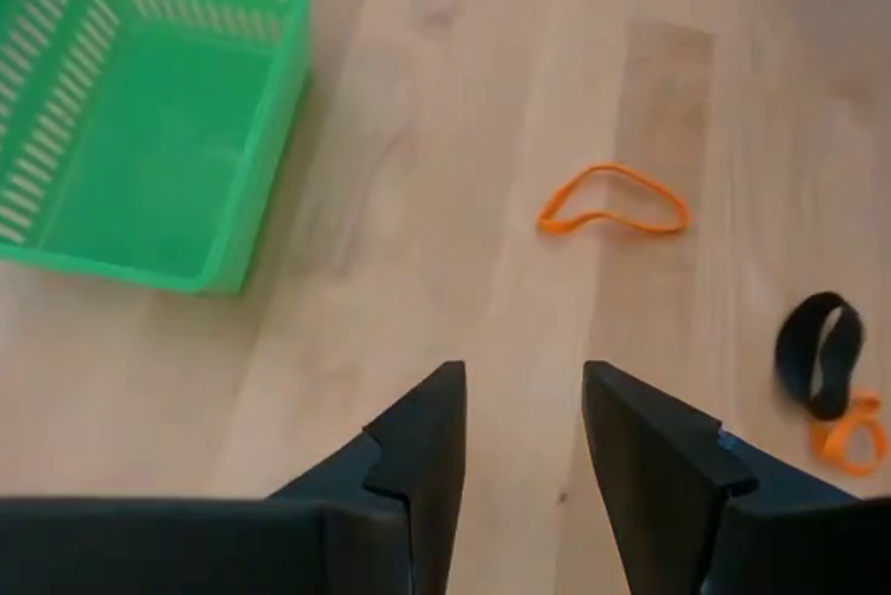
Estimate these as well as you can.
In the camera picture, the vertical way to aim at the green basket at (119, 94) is up.
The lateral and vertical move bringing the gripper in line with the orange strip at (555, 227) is 2.4 centimetres to the right and 0.0 centimetres up.
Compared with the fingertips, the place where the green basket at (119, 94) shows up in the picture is higher.
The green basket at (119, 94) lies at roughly 24.8 centimetres from the camera.
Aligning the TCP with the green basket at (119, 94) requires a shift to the left.
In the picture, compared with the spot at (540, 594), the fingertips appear higher.
